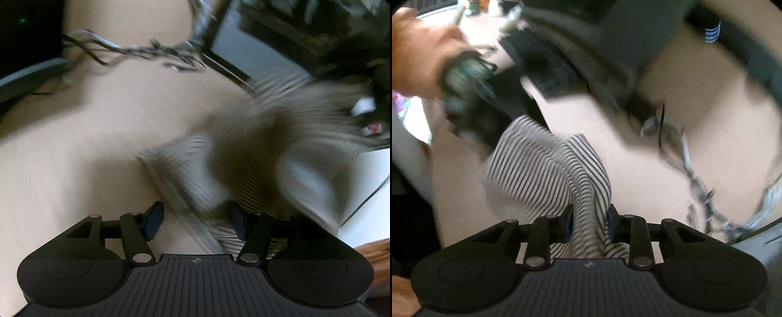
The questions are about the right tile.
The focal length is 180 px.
Input: Estimate the distance from the camera to the dark keyboard-like slab near [543, 68]. (Unit: centimetres) Reply in plain English.
Output: Around 40.3cm.
Input: Find the depth of point [544, 64]. (Unit: centimetres) Reply in plain English.
Output: Depth: 40.7cm.
Input: how about point [636, 115], is it farther than 100cm from the camera
Output: No
Input: is point [683, 143] behind point [535, 245] depth-wise
Output: Yes
Input: Distance of point [626, 36] from the lens? (Unit: centimetres) Reply in plain English.
Output: 22.6cm from the camera.
Input: Find the real distance, not the image one, between point [683, 143] and the dark keyboard-like slab near [543, 68]. (Unit: centimetres) Reply in plain English.
Output: My estimate is 39.1cm.
Input: How far from the camera would you say point [731, 75] is? (Unit: centimetres) Reply in plain English.
Output: About 25.6cm.
Input: Point [645, 272] from point [731, 75], distance? (Unit: centimetres) Reply in plain English.
Output: roughly 41.2cm
